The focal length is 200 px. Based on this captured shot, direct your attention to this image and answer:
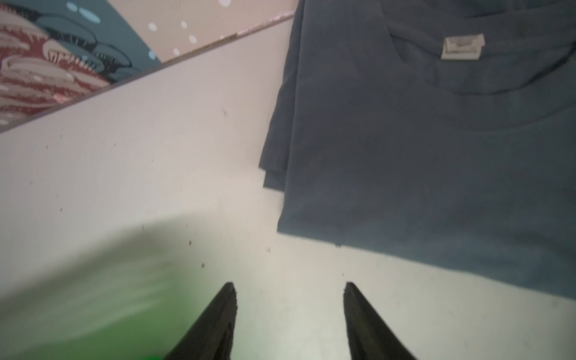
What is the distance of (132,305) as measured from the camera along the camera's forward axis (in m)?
0.21

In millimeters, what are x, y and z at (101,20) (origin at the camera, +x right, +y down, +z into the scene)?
(-212, -167, 228)

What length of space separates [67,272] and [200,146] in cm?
21.1

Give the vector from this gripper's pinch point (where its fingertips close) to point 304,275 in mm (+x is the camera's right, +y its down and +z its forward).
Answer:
(15, 31, 88)

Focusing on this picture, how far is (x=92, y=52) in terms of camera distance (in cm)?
25.4

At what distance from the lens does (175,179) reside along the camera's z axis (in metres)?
0.22

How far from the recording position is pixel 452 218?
0.473ft

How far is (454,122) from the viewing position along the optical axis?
0.15 metres

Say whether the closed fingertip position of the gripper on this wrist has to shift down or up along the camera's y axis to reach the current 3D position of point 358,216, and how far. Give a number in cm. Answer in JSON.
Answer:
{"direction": "up", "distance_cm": 2.3}

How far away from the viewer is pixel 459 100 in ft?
0.51

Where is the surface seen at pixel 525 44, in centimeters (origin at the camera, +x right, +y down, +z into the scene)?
(17.7, -9.3, 15.0)

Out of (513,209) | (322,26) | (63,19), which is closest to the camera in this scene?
(513,209)

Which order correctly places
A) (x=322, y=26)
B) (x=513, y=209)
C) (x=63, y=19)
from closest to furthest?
(x=513, y=209) < (x=322, y=26) < (x=63, y=19)

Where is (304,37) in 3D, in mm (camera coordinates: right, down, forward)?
(15, -118, 181)

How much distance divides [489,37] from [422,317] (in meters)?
0.21

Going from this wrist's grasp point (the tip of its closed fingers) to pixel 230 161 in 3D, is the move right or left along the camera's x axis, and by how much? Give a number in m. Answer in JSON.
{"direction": "left", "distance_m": 0.060}

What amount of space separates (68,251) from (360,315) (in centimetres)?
33.0

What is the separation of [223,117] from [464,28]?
224mm

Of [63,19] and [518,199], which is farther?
[63,19]

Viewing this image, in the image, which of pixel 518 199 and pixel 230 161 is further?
pixel 230 161

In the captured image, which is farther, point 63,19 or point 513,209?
point 63,19

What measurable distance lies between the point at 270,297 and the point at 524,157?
0.22 meters

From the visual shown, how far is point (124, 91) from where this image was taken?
0.25 meters

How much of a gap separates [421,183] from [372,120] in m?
0.06

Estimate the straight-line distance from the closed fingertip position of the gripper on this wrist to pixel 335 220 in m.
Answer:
0.08

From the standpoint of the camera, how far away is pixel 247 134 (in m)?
0.21

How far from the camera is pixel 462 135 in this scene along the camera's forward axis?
149 mm
